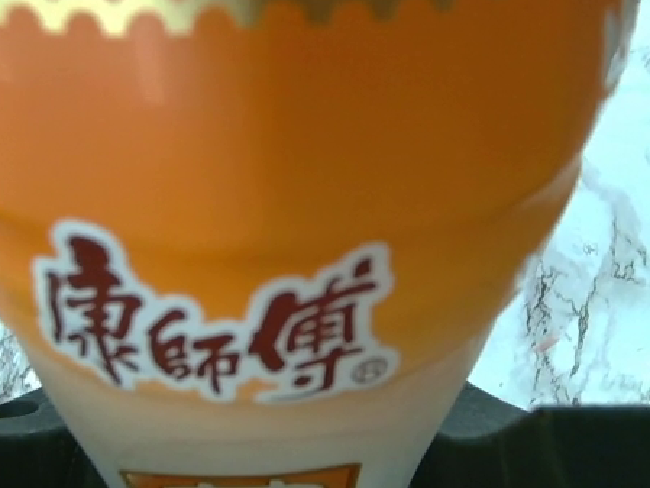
<question>If you measured straight from point (513,375) to point (293,314) with a ruler, what would you get? Give it in centimeters. No need to be exact. Digits only.</question>
<answer>26</answer>
<question>Which has the larger depth value, point (255,0) or point (513,375)?</question>
<answer>point (513,375)</answer>
<question>Find the depth of point (293,314). Give it in centimeters. No need to be exact. Digits only.</question>
<answer>5</answer>
<question>what is distance of point (407,25) to the camera
Give it in centimeters. No need to be exact. Digits only.</question>
<answer>4</answer>
